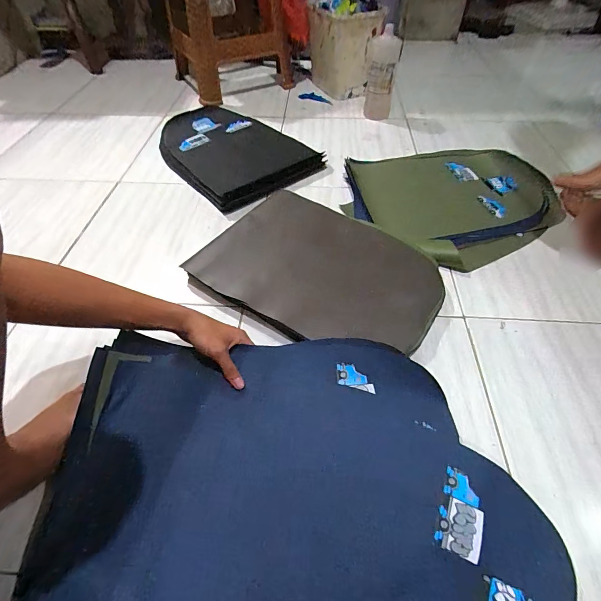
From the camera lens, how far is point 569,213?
760 mm

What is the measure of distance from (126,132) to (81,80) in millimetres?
662

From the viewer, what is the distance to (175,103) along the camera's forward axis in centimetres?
132.1

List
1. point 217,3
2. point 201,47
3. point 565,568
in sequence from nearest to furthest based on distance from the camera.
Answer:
point 565,568
point 201,47
point 217,3

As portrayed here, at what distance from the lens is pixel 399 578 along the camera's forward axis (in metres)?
0.38

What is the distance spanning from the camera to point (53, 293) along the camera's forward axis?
1.328 feet

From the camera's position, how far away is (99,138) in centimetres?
102.2

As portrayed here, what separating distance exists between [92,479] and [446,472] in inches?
17.05

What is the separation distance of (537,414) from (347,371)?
27.7 cm

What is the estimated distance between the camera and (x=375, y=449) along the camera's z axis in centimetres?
46.2

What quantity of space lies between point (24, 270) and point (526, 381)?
684 mm

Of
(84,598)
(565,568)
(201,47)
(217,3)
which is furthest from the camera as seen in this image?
(217,3)

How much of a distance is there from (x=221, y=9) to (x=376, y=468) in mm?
1648

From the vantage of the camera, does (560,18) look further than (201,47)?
Yes

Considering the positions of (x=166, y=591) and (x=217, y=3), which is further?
(x=217, y=3)

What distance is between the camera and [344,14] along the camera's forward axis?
1007 mm

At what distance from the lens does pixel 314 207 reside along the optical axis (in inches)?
29.72

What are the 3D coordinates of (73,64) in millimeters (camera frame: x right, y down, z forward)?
(-900, -936, 1361)

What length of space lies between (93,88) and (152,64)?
0.935 feet

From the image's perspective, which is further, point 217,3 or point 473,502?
point 217,3

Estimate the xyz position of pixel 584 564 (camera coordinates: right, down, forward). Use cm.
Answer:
(31.8, 29.6, 38.4)

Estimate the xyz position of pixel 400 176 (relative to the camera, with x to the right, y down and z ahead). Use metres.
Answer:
(0.262, -0.324, 0.894)

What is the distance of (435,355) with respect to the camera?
0.55m
